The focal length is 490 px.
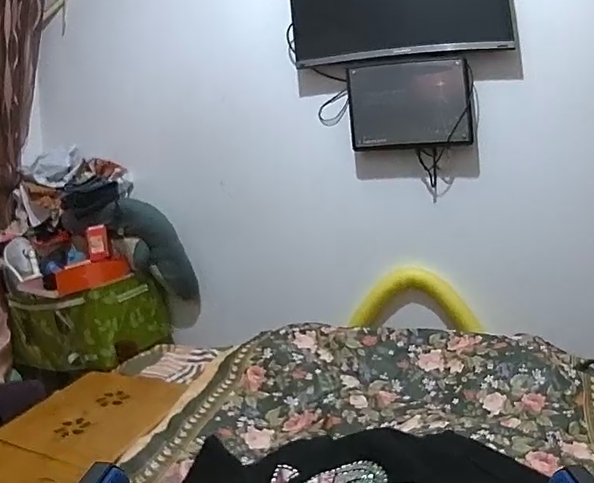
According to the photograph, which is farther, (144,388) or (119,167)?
(119,167)

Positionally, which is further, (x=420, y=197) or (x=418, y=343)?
(x=420, y=197)

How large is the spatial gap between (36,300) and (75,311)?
21.6 cm

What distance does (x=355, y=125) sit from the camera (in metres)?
1.595

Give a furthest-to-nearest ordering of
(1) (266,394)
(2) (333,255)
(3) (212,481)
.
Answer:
(2) (333,255) > (1) (266,394) > (3) (212,481)

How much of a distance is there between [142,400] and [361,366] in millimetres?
466

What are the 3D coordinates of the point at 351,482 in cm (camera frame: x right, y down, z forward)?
(5.3, 24.3, 45.9)

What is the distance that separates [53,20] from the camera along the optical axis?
2.095 metres

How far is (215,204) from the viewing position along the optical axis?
1.910 metres

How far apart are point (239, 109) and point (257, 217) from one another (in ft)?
1.369

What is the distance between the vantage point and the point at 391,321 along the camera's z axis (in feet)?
5.650

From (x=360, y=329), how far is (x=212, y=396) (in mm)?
324

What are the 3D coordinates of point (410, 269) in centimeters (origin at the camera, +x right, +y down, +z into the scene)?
(38.9, 9.2, 168.0)

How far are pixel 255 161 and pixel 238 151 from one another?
82 millimetres

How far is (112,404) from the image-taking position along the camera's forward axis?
3.151ft

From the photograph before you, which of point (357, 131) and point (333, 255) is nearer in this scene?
point (357, 131)

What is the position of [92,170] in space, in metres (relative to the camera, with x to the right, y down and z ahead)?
(-0.867, -0.329, 1.981)

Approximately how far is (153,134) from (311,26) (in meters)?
0.781

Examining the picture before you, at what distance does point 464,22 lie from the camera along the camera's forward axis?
1.423 meters

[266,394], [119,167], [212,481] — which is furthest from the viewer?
[119,167]

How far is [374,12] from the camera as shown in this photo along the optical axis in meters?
1.519

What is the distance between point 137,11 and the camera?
1917 millimetres

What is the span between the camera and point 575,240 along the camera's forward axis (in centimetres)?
146.3
